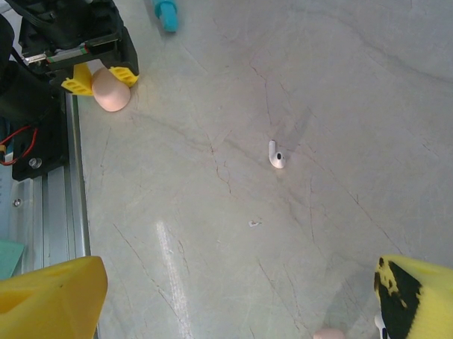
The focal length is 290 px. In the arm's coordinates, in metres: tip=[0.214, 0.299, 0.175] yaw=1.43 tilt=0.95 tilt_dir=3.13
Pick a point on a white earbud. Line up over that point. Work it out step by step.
White earbud: at (277, 160)
Spot straight below the gripper: (277, 295)
Error right in the picture ≈ 0.009 m
Error up in the picture ≈ 0.113 m
Picture right, in the arm's axes = (cos(yaw), sin(yaw)) = (cos(1.43), sin(1.43)) = (0.140, 0.990)
Picture up, in the arm's axes = (-sin(yaw), cos(yaw)) = (-0.990, 0.140)
Move = error right × picture right + error up × picture up = 0.009 × (0.140, 0.990) + 0.113 × (-0.990, 0.140) = (-0.111, 0.025) m
Target = tip + move = (0.214, 0.299) + (-0.111, 0.025) = (0.103, 0.324) m
Distance to move = √((-0.111)² + 0.025²) = 0.114 m
Lined up before the move (within 0.02 m)? 0.114 ≥ 0.02, so no
